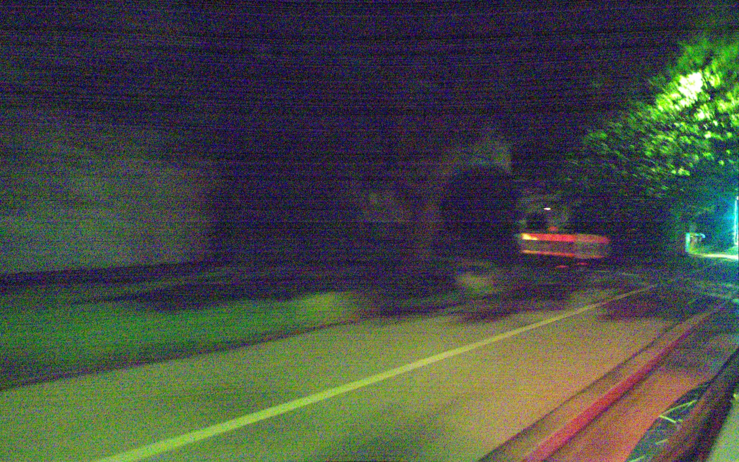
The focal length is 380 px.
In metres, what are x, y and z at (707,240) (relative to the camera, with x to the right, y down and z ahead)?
(21.11, 0.81, 23.52)

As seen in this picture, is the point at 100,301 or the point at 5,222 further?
the point at 5,222

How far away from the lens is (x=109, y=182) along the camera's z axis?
10.9 meters

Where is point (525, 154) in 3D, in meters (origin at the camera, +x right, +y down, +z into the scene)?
(7.13, -3.08, 16.92)

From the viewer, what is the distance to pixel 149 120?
586 cm

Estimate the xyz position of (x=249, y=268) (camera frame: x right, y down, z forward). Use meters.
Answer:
(-3.22, 1.12, 10.72)

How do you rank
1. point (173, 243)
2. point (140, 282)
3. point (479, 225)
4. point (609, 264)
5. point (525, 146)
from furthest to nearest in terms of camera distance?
1. point (479, 225)
2. point (525, 146)
3. point (609, 264)
4. point (173, 243)
5. point (140, 282)

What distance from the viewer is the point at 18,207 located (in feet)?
31.4

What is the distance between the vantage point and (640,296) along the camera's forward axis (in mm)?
7767

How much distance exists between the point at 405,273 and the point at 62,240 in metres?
9.14

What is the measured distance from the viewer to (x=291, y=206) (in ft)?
35.3

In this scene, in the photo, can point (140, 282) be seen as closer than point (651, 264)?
Yes

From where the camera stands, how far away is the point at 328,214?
1153cm

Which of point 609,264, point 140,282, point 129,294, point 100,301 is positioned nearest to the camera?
point 100,301

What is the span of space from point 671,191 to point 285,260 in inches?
624

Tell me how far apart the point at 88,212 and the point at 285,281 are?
622cm

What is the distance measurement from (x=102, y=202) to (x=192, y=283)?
4.82m

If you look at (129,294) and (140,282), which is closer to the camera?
(129,294)

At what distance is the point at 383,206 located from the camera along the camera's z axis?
81.8 ft

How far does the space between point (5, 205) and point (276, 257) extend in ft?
21.7

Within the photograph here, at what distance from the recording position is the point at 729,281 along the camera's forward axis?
10.7 metres

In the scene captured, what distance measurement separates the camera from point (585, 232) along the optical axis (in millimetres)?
17626

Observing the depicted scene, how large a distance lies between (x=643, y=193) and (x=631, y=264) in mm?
3750
